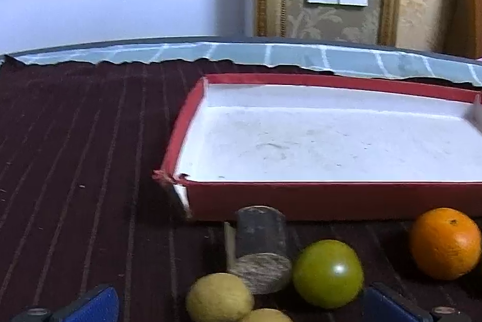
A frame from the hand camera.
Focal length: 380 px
**To be centred horizontally in the shot, must the dark striped cloth at x=33, y=199 move to the right or to the left?
(A) right
(B) left**
(A)

**Tell me whether the dark striped cloth at x=33, y=199 has to head closer to the camera or farther from the camera to reach the green tomato at x=328, y=276.
(A) closer
(B) farther**
(A)

**which way does the green tomato at x=328, y=276 need to move to get to the dark striped cloth at x=33, y=199? left or right?
(A) left
(B) right**
(A)

**Estimate the width of the green tomato at x=328, y=276: is it below 20 mm?
(A) No
(B) Yes**
(A)

**Moving the green tomato at x=328, y=276 toward the dark striped cloth at x=33, y=199: up or down, as seen in the picture?
(A) up
(B) down**
(A)

